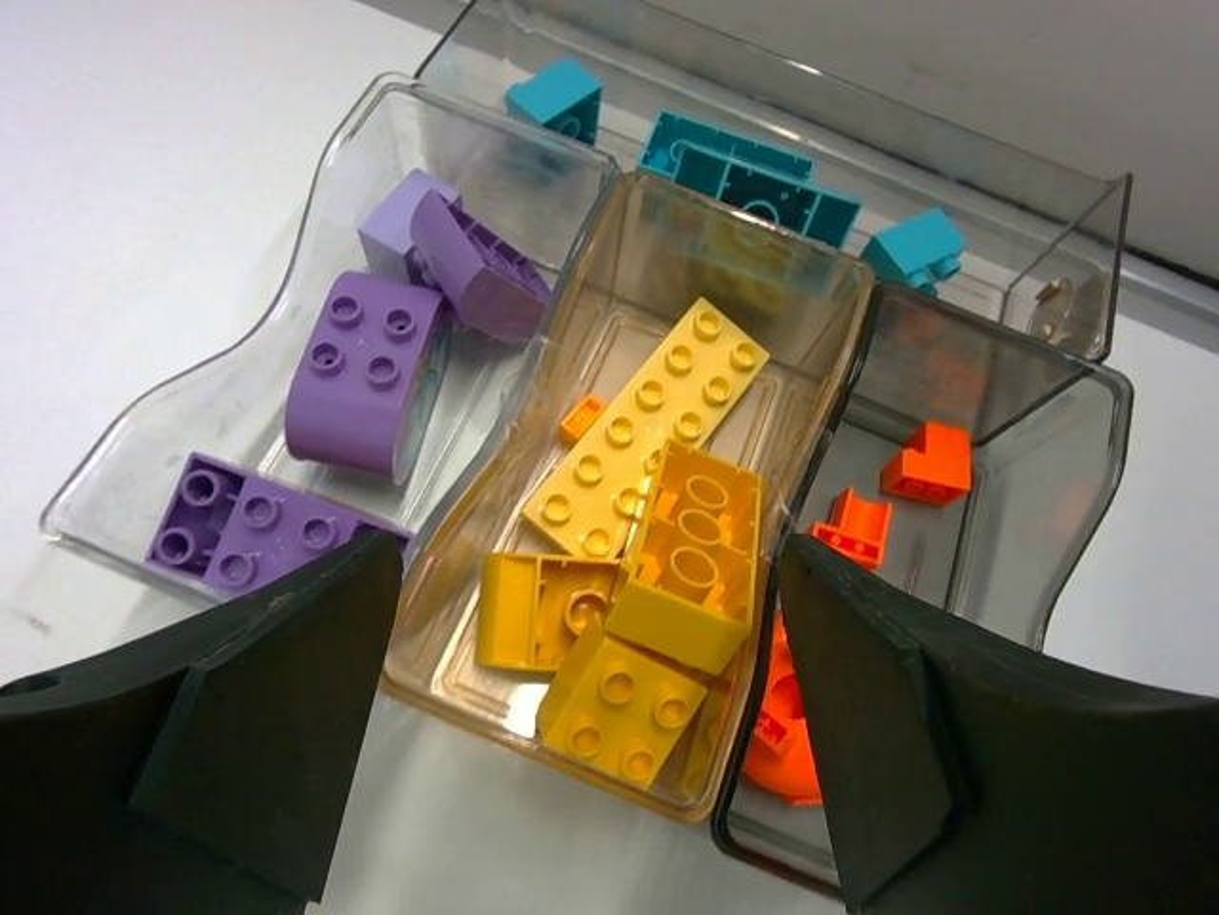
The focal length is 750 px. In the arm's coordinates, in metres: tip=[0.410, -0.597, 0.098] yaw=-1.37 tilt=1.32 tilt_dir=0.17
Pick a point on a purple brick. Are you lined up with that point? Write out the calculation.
Purple brick: pixel (498, 294)
Where the gripper would land, going straight down: (569, 618)
Gap right in the image ≈ -0.024 m
Gap up in the image ≈ 0.092 m
Image right, in the arm's axes = (cos(yaw), sin(yaw)) = (cos(-1.37), sin(-1.37)) = (0.199, -0.980)
Image up, in the arm's axes = (-sin(yaw), cos(yaw)) = (0.980, 0.199)
Move = gap right × image right + gap up × image up = -0.024 × (0.199, -0.980) + 0.092 × (0.980, 0.199) = (0.085, 0.042) m
Goal = tip + move = (0.410, -0.597) + (0.085, 0.042) = (0.495, -0.555) m
Length of the move = √(0.085² + 0.042²) = 0.095 m
Lined up (within 0.02 m)? 0.095 ≥ 0.02, so no
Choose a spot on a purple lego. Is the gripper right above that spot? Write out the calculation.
Purple lego: pixel (366, 386)
Where the gripper would land, going straight down: (569, 618)
Gap right in the image ≈ -0.059 m
Gap up in the image ≈ 0.061 m
Image right, in the arm's axes = (cos(yaw), sin(yaw)) = (cos(-1.37), sin(-1.37)) = (0.199, -0.980)
Image up, in the arm's axes = (-sin(yaw), cos(yaw)) = (0.980, 0.199)
Move = gap right × image right + gap up × image up = -0.059 × (0.199, -0.980) + 0.061 × (0.980, 0.199) = (0.048, 0.070) m
Goal = tip + move = (0.410, -0.597) + (0.048, 0.070) = (0.458, -0.527) m
Length of the move = √(0.048² + 0.070²) = 0.085 m
Lined up (within 0.02 m)? 0.085 ≥ 0.02, so no
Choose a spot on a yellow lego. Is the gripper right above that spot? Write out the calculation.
Yellow lego: pixel (688, 386)
Where the gripper would land, going straight down: (569, 618)
Gap right in the image ≈ 0.037 m
Gap up in the image ≈ 0.077 m
Image right, in the arm's axes = (cos(yaw), sin(yaw)) = (cos(-1.37), sin(-1.37)) = (0.199, -0.980)
Image up, in the arm's axes = (-sin(yaw), cos(yaw)) = (0.980, 0.199)
Move = gap right × image right + gap up × image up = 0.037 × (0.199, -0.980) + 0.077 × (0.980, 0.199) = (0.083, -0.021) m
Goal = tip + move = (0.410, -0.597) + (0.083, -0.021) = (0.493, -0.618) m
Length of the move = √(0.083² + (-0.021)²) = 0.086 m
Lined up (within 0.02 m)? 0.086 ≥ 0.02, so no
